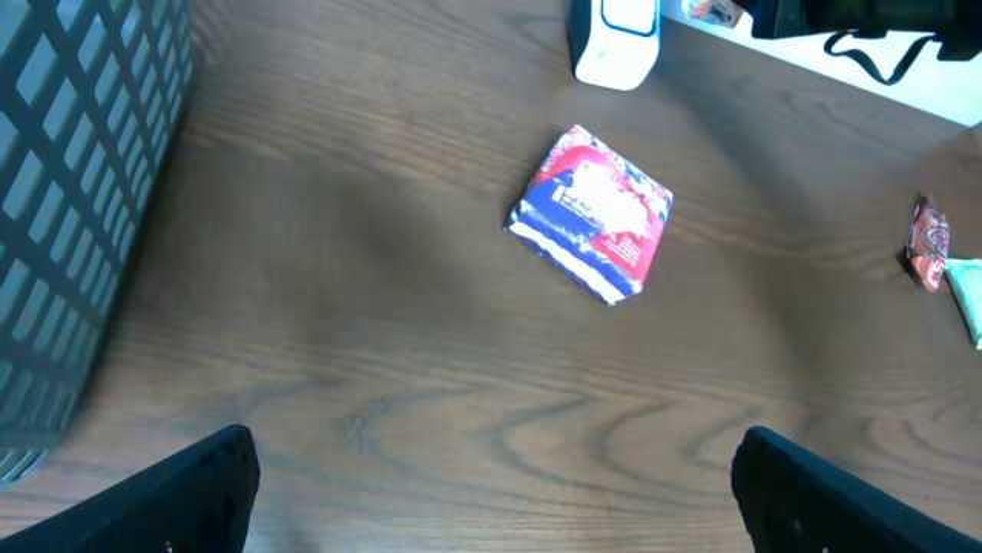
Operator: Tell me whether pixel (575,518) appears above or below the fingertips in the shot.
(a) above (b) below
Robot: b
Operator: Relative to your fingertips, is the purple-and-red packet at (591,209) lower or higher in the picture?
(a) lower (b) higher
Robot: b
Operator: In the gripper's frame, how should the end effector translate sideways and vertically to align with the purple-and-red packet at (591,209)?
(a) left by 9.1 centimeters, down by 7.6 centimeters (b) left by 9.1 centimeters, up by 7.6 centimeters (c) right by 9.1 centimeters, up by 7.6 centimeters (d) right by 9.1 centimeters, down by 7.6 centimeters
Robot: d
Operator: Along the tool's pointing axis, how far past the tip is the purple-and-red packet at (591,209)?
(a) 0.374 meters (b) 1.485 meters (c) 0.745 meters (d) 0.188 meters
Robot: a
